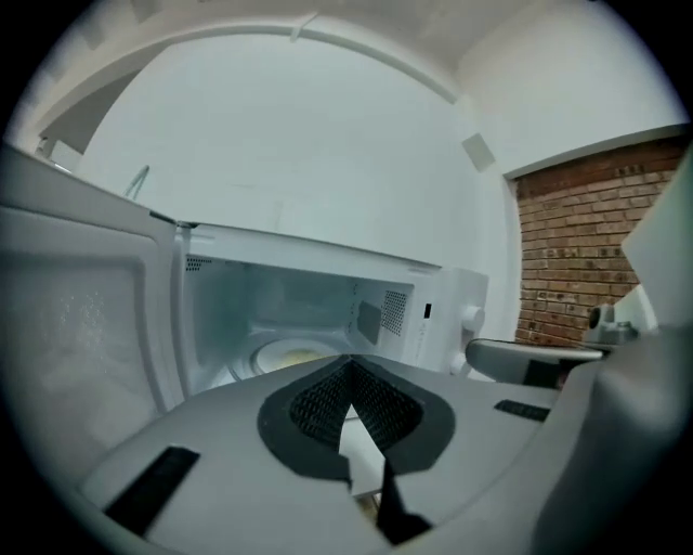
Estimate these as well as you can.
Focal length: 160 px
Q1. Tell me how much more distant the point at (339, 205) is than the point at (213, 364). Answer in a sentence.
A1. The point at (339, 205) is farther by 12.5 inches.

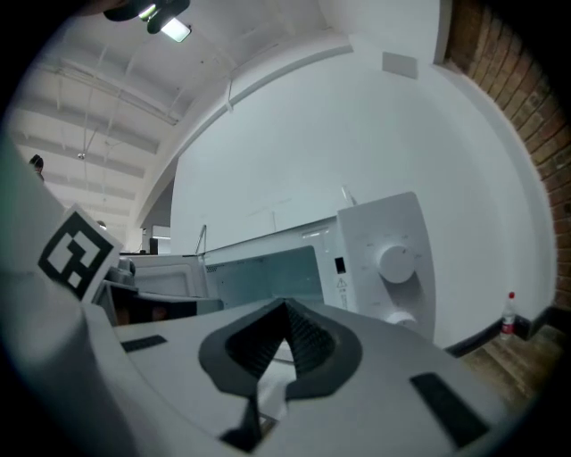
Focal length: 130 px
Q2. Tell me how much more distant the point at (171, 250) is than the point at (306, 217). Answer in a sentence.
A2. The point at (171, 250) is farther by 22.6 inches.

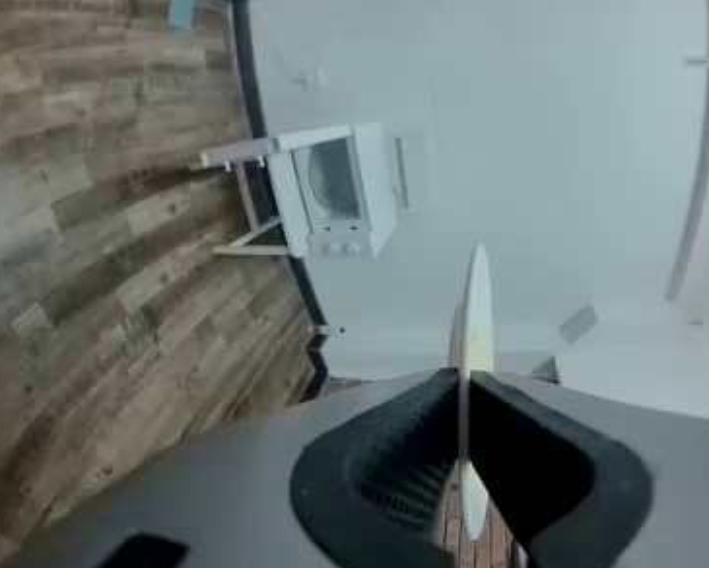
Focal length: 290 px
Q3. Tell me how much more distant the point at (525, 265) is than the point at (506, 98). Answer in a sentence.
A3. The point at (525, 265) is farther by 14.0 inches.

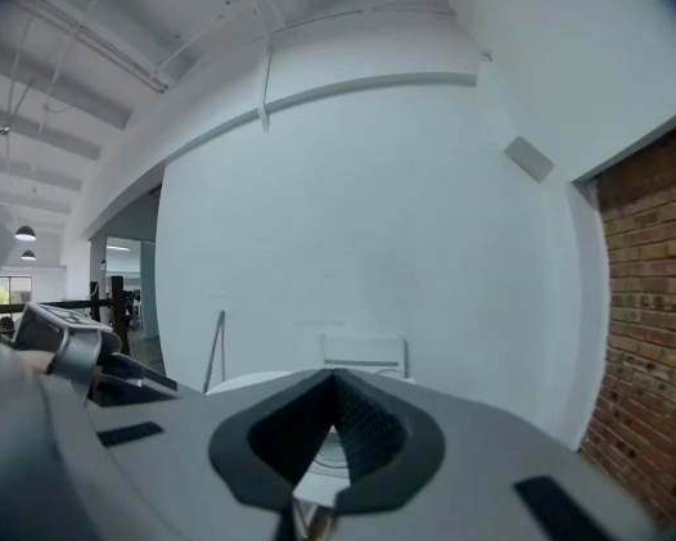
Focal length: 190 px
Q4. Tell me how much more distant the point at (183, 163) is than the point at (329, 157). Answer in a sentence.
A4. The point at (183, 163) is farther by 9.8 inches.

